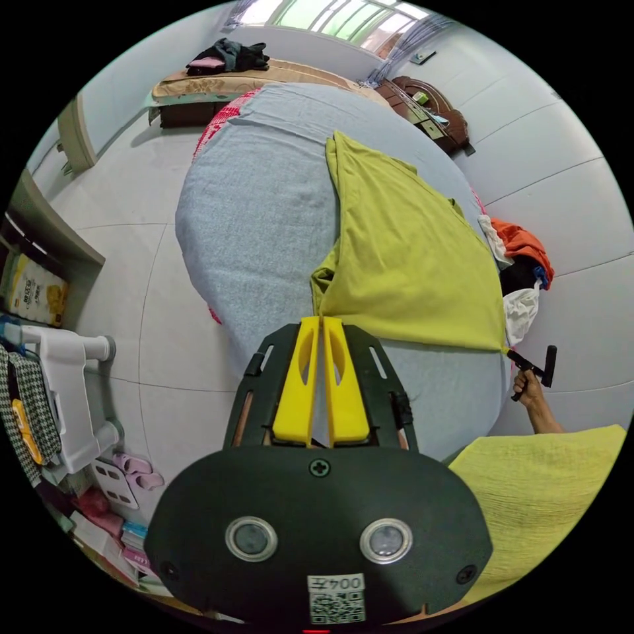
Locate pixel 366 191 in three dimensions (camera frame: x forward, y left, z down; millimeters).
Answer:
(312, -90, -265)

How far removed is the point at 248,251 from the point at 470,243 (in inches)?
26.86

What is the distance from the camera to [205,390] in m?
1.00

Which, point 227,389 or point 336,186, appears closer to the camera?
point 336,186

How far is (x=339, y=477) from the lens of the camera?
0.04 m

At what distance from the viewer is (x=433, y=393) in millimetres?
333

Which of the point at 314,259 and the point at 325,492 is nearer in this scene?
the point at 325,492

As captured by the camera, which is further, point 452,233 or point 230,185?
point 452,233

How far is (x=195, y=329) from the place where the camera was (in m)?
1.01

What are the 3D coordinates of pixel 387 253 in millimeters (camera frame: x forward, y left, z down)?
(302, -115, -123)

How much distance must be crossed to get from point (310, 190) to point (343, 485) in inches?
14.36

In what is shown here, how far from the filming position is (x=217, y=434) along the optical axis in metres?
1.00

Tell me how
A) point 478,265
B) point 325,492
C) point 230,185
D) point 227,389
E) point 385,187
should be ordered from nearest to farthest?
point 325,492 < point 230,185 < point 385,187 < point 478,265 < point 227,389

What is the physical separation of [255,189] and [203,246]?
4.95 inches

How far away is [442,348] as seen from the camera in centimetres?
35.8

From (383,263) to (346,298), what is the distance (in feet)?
0.34

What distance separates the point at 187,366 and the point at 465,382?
1.34 metres

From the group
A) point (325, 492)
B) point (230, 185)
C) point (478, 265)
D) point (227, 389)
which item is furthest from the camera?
point (227, 389)

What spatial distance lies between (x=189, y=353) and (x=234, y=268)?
1.07m

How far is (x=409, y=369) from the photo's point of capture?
310 mm

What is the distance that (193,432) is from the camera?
0.92 metres

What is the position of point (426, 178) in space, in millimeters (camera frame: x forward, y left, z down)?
(468, -366, -505)

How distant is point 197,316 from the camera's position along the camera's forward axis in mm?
1023
